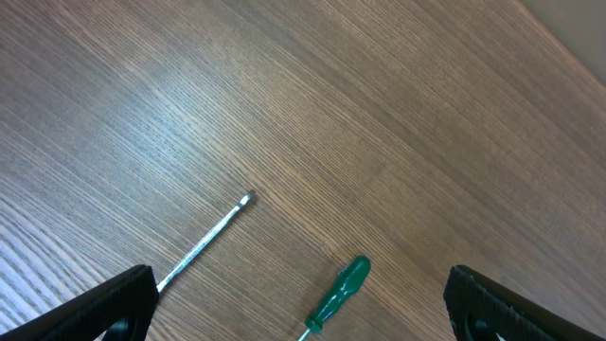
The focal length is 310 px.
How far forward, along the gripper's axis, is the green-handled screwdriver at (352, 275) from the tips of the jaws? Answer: About 12.2 cm, forward only.
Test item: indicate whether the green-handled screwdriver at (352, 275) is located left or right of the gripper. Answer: Going by the photo, right.
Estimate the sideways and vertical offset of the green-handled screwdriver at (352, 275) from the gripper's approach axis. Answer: Go 4.1 cm to the right and 11.9 cm down.
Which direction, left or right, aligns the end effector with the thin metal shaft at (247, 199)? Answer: The thin metal shaft at (247, 199)? left.
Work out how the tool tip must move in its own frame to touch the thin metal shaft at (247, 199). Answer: Measured from the fingertips in the gripper's frame, the thin metal shaft at (247, 199) lies 4.7 cm to the left, 6.3 cm down and 15.1 cm forward.
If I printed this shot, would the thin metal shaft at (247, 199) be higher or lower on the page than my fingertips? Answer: The thin metal shaft at (247, 199) is higher in the shot.
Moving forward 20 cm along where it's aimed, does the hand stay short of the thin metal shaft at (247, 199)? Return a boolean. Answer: false
